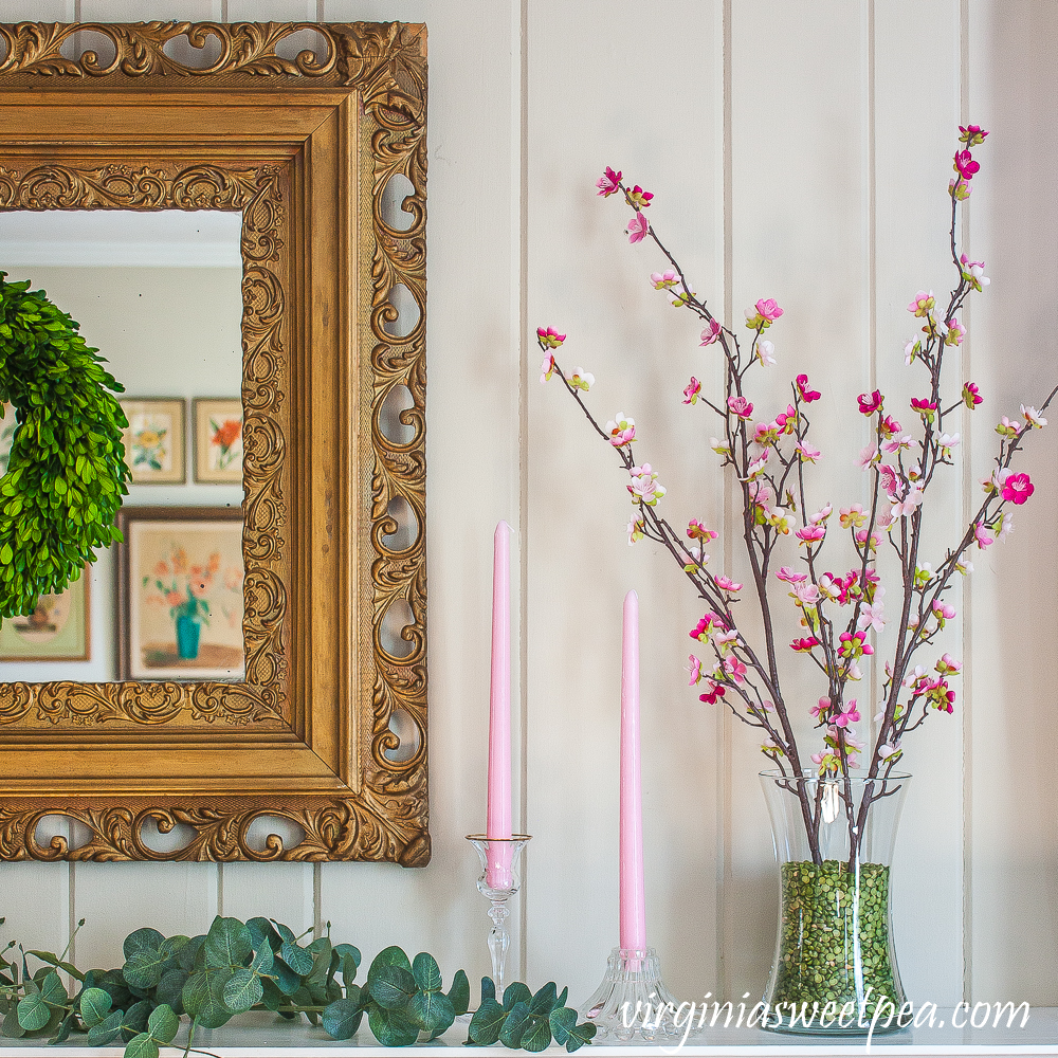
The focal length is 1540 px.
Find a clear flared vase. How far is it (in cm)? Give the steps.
Pixel: (835, 903)
Opposite edges: (833, 1034), (837, 778)
Span in the image = sqrt((837 - 833)^2 + (1034 - 778)^2) = 256 px
Actual span: about 20.6 cm
Depth = focal length * actual span / span in the image = 1540 * 20.6 / 256 = 123.9 cm
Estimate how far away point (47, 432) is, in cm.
135.8
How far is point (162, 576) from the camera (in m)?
1.363
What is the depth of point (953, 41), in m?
1.410
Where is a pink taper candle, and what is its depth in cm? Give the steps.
Pixel: (631, 785)
Opposite edges: (631, 591), (631, 947)
Span in the image = 947 - 591 = 356 px
Actual span: about 28.4 cm
Depth = focal length * actual span / span in the image = 1540 * 28.4 / 356 = 122.9 cm
